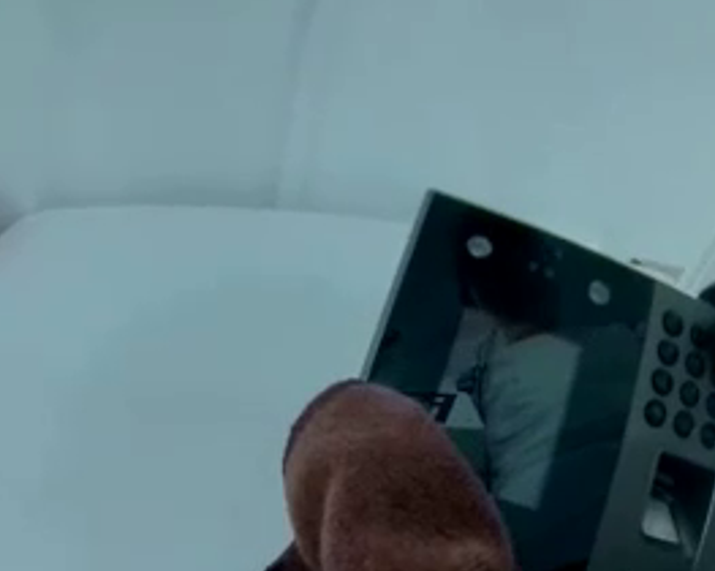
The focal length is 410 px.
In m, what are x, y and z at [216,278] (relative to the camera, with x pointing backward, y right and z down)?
(-0.309, -0.105, -0.008)

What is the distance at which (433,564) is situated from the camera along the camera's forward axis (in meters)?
0.078

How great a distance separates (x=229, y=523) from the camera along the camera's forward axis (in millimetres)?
154

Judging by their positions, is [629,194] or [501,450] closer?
[501,450]

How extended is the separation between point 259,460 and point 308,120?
0.391 m

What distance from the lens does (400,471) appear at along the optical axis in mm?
93

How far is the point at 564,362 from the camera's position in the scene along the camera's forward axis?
12.7cm

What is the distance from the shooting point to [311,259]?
377 millimetres

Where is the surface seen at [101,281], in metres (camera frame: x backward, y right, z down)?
(-0.272, -0.177, -0.010)

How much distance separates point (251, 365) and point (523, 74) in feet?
1.896

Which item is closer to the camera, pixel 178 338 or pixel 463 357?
pixel 463 357

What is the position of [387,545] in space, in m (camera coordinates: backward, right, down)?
(-0.081, 0.006, 0.059)

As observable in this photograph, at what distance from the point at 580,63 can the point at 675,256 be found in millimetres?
1012

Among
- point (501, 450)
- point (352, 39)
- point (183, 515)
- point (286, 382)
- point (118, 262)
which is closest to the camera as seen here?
point (501, 450)

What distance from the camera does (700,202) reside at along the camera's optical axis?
44.75 inches

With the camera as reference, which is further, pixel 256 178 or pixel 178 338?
pixel 256 178

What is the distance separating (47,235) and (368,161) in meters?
0.358

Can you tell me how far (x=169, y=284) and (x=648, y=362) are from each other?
28.9 cm

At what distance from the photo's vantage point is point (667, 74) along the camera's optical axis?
0.732m

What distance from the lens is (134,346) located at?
224 mm

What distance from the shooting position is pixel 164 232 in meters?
0.358

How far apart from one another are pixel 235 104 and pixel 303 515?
1.391 feet

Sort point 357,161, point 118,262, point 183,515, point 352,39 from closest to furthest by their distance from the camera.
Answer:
point 183,515, point 118,262, point 352,39, point 357,161
